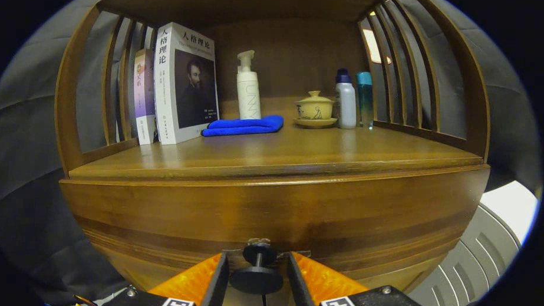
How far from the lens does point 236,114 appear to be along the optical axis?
48.5 cm

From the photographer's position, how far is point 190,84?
0.316m

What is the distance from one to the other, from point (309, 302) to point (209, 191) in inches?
3.97

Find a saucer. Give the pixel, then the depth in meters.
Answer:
(316,123), 0.355 meters

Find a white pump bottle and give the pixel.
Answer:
[248, 85]

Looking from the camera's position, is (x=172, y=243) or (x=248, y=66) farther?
(x=248, y=66)

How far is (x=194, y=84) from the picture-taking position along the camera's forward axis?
1.090 feet

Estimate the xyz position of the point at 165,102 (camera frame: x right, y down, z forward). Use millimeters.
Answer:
(-170, -100, 272)

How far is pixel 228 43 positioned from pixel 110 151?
418 millimetres

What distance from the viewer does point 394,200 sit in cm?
12.3

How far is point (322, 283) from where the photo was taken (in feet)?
0.259

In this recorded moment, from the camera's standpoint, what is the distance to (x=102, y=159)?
0.702 feet

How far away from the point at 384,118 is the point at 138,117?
1.759ft

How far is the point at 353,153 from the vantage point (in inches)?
6.45

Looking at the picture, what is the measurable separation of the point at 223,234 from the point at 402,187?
0.474ft

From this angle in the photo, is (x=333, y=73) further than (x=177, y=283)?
Yes

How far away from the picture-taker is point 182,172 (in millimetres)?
139

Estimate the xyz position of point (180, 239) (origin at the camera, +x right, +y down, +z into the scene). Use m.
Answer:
(-0.078, 0.084, 0.136)

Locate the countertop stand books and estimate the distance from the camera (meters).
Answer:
[184,82], 0.300 meters

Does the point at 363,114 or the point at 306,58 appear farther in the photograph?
the point at 306,58

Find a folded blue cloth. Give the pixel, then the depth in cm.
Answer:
(245, 126), 33.5 cm
